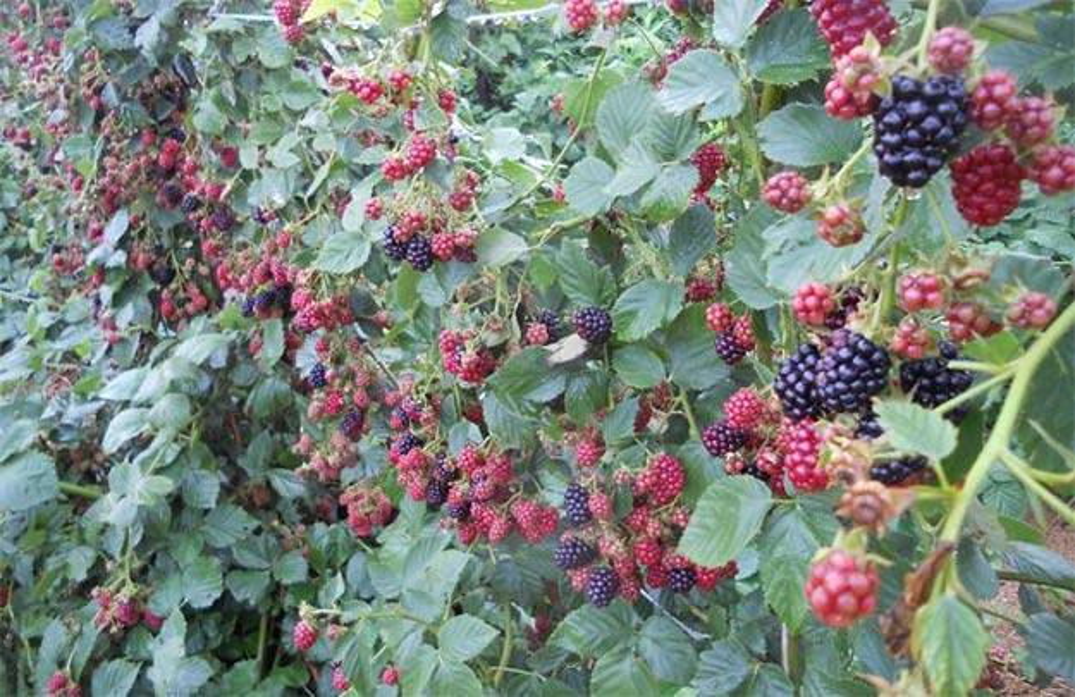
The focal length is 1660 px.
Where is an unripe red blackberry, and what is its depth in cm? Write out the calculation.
Position in the image: (986, 183)
Opposite edges: (977, 224), (995, 143)
Size in the image = √((995 - 977)² + (224 - 143)²) = 83 px
Actual size ≈ 2.0 cm
Distance from the camera = focal length × actual size / size in the image = 1660 × 2.0 / 83 = 40.0 cm
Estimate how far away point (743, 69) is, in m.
0.53
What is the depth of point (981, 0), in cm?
42.1
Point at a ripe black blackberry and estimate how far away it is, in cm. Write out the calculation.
Position in the image: (919, 128)
Opposite edges: (893, 183), (946, 76)
Size in the image = √((946 - 893)² + (183 - 76)²) = 119 px
Actual size ≈ 2.7 cm
Distance from the camera = focal length × actual size / size in the image = 1660 × 2.7 / 119 = 37.7 cm
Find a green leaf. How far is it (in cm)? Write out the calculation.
Position in the image: (807, 136)
Opposite edges: (759, 133), (860, 140)
Size in the image = √((860 - 759)² + (140 - 133)²) = 101 px
Actual size ≈ 3.1 cm
Distance from the camera = focal length × actual size / size in the image = 1660 × 3.1 / 101 = 51.0 cm
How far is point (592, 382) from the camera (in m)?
0.62
